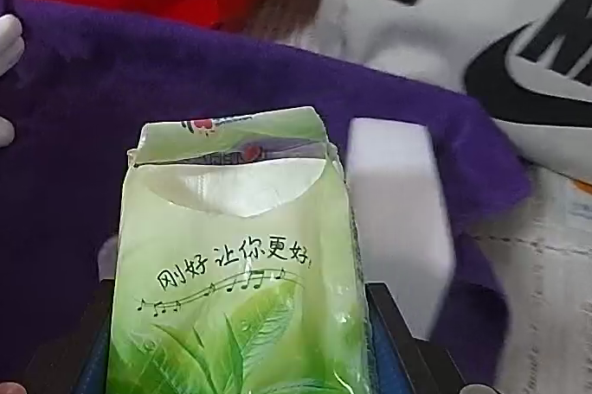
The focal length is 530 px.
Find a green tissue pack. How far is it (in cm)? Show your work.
Pixel: (239, 313)
Edges: (111, 314), (364, 288)
Apparent size = sqrt((364 - 111)**2 + (314 - 288)**2) = 254 px
True size ~ 5.1 cm
Distance = focal length * true size / apparent size = 530 * 5.1 / 254 = 10.6 cm
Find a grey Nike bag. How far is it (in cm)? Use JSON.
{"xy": [576, 3], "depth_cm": 17.9}
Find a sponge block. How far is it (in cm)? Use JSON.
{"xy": [396, 209], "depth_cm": 15.6}
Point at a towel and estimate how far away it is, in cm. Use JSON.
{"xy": [24, 228], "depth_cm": 24.1}
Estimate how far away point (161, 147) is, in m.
0.126
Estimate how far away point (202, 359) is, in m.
0.094
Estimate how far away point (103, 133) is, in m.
0.274
